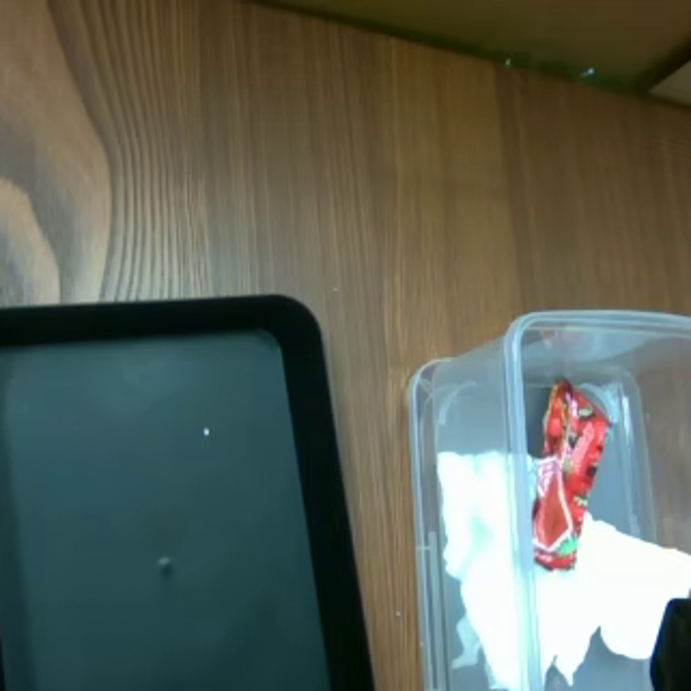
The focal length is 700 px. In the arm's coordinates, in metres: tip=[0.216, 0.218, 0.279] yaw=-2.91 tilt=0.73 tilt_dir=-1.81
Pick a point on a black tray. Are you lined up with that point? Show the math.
Black tray: pixel (156, 519)
Where the gripper would land, going straight down: (103, 546)
Offset right in the picture ≈ 0.026 m
Offset up in the picture ≈ 0.014 m
Picture right, in the arm's axes = (cos(yaw), sin(yaw)) = (cos(-2.91), sin(-2.91)) = (-0.973, -0.230)
Picture up, in the arm's axes = (-sin(yaw), cos(yaw)) = (0.230, -0.973)
Move = offset right · picture right + offset up · picture up = 0.026 · (-0.973, -0.230) + 0.014 · (0.230, -0.973) = (-0.022, -0.020) m
Target = tip + move = (0.216, 0.218) + (-0.022, -0.020) = (0.194, 0.198) m
Distance to move = √((-0.022)² + (-0.020)²) = 0.030 m
Lined up (within 0.02 m)? 0.030 ≥ 0.02, so no
